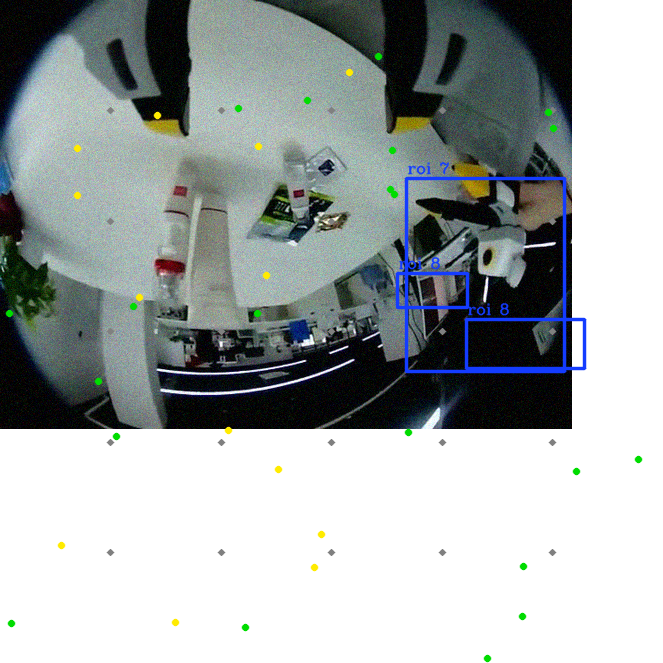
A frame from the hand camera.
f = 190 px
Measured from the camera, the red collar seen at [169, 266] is sixteen centimetres away.
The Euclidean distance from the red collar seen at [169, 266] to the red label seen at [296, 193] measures eighteen centimetres.
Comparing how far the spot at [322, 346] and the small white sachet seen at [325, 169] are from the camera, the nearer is the small white sachet seen at [325, 169].
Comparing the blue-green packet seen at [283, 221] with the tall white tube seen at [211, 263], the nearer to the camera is the tall white tube.
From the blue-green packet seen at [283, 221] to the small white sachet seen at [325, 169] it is thirteen centimetres.
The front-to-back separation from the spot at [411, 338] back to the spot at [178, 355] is forty-seven centimetres.
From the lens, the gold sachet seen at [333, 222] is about thirty-nine centimetres away.
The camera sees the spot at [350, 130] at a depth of twenty-two centimetres.
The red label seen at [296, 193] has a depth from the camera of twenty-five centimetres.
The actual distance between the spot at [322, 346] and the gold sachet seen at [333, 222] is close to five hundred ninety centimetres.
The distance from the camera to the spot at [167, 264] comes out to sixteen centimetres.
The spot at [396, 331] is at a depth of three hundred thirty-two centimetres.
